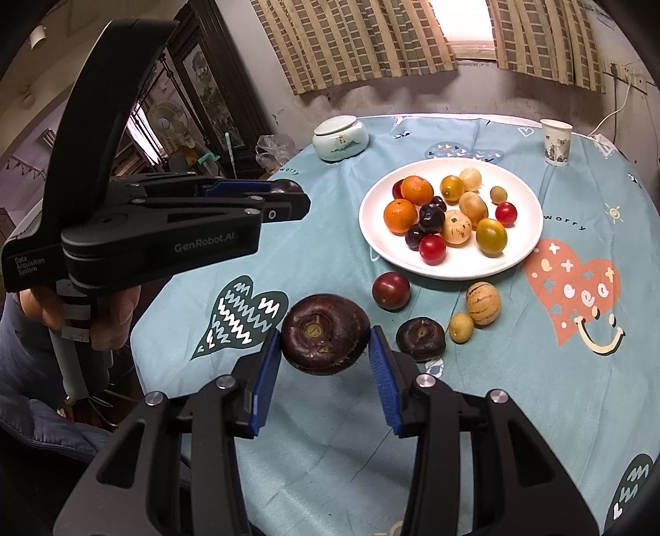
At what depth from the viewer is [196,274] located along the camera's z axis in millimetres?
454

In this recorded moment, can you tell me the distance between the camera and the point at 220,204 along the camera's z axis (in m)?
0.10

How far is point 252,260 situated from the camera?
0.42 meters

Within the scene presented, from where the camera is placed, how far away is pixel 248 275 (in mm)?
392

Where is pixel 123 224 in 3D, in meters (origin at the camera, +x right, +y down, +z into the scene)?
(-0.065, -0.014, 0.061)

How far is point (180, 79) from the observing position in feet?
4.20

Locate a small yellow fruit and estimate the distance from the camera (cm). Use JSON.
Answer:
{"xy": [461, 327], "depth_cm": 20.5}

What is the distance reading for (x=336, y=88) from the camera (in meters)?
1.11

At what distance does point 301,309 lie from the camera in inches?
4.63

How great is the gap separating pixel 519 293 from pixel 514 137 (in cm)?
41.8

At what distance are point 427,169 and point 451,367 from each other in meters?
0.32

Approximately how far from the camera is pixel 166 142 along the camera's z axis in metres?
2.33

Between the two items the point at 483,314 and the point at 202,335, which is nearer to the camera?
the point at 483,314

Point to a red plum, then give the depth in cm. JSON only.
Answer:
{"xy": [390, 290], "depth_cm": 25.1}

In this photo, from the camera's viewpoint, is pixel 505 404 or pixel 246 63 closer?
pixel 505 404

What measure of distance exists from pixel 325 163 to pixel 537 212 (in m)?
0.48

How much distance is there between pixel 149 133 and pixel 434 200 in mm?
3662

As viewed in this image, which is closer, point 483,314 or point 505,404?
point 505,404

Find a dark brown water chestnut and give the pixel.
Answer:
(325, 334)

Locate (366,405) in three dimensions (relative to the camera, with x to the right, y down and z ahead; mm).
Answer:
(36, 125, 207)

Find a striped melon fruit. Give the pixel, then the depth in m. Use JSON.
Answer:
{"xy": [484, 304], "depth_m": 0.195}
